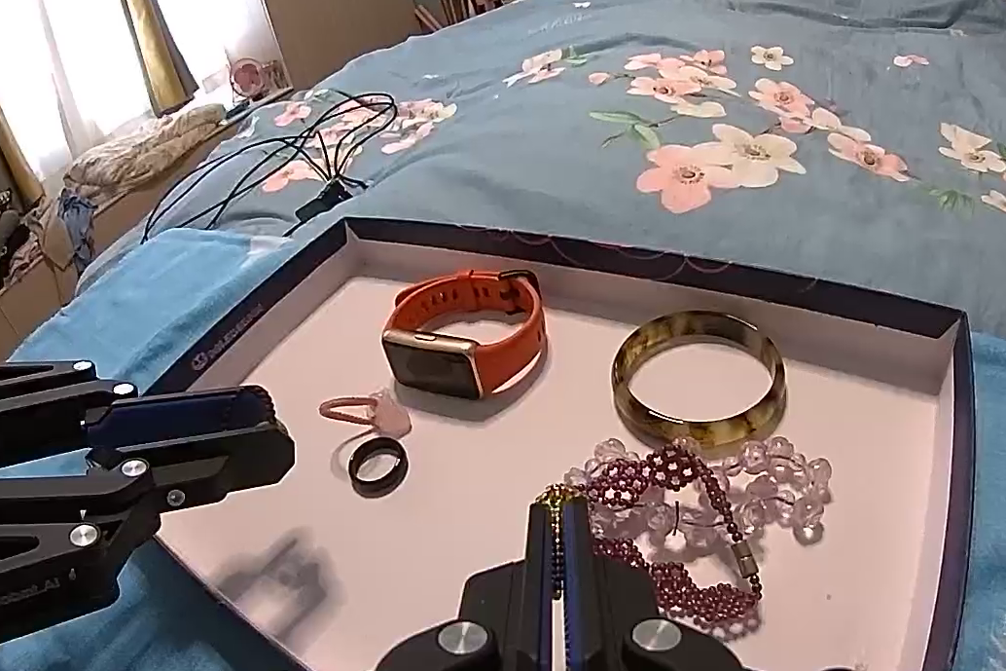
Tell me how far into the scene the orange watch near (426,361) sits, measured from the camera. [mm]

Its depth is about 221 millimetres.

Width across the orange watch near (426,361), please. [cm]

6.3 centimetres

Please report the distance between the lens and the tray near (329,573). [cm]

18.0 centimetres, roughly.

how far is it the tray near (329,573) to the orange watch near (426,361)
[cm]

Around 8.5 centimetres.

